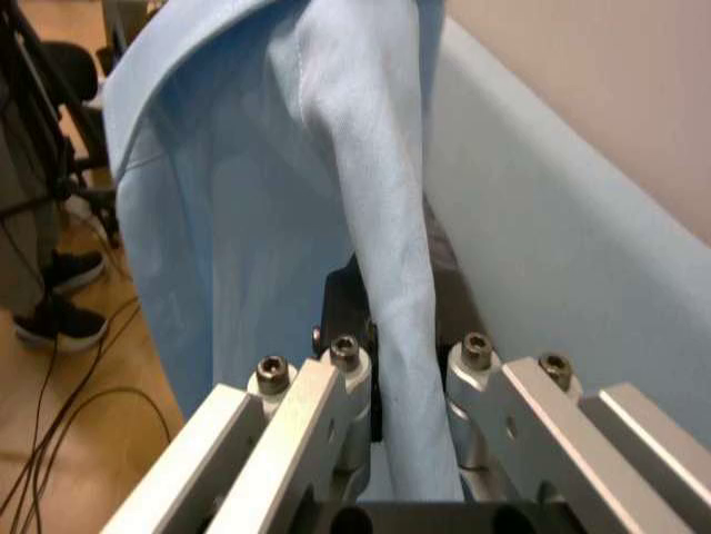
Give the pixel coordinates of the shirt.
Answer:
(378, 200)

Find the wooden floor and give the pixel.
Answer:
(67, 446)

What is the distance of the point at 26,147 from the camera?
912 millimetres

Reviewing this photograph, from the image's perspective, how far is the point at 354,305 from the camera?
0.374 ft

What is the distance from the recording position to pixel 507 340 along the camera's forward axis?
88.9 centimetres

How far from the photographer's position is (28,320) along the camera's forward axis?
3.694 ft

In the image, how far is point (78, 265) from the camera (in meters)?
1.29

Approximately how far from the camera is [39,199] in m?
0.99

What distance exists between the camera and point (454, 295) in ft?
0.38
